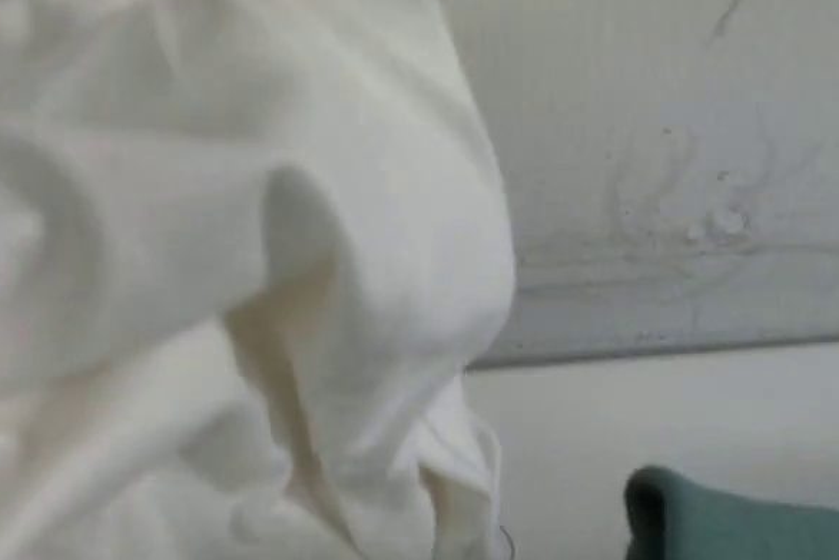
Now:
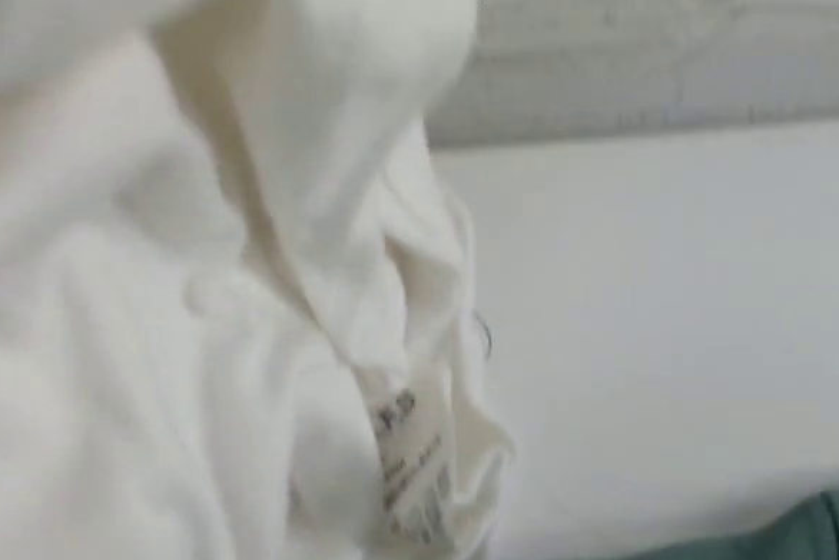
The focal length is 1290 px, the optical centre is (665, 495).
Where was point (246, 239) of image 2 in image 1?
[292, 475]
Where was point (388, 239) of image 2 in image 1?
[423, 469]
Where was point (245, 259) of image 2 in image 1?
[289, 492]
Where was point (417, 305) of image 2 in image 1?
[446, 525]
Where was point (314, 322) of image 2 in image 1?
[350, 545]
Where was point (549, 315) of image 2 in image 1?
[569, 526]
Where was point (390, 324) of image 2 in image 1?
[420, 543]
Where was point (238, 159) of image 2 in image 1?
[290, 407]
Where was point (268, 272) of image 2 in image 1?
[310, 502]
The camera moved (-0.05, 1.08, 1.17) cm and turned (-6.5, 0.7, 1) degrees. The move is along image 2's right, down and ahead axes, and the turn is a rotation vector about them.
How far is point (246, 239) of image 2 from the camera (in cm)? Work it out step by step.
In image 1: (292, 475)
Lens distortion: small
Without the rotation = (292, 475) rotated by (6.5, -0.7, -1) degrees = (270, 334)
Shift in y = 334 - 239 = 95 px
Pixels from centre = 334 - 495 = -161 px
Depth = (focal length * move down - pixels from centre * move ahead) / shift = (1290 * 1.08 - (-161) * 1.17) / 95 = (1393.2 - (-188.37)) / 95 = 1581.57 / 95 = 16.6 cm
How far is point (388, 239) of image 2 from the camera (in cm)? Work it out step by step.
In image 1: (423, 469)
Lens distortion: small
Without the rotation = (423, 469) rotated by (6.5, -0.7, -1) degrees = (403, 326)
Shift in y = 326 - 239 = 87 px
Pixels from centre = 326 - 495 = -169 px
Depth = (focal length * move down - pixels from centre * move ahead) / shift = (1290 * 1.08 - (-169) * 1.17) / 87 = (1393.2 - (-197.73)) / 87 = 1590.93 / 87 = 18.3 cm
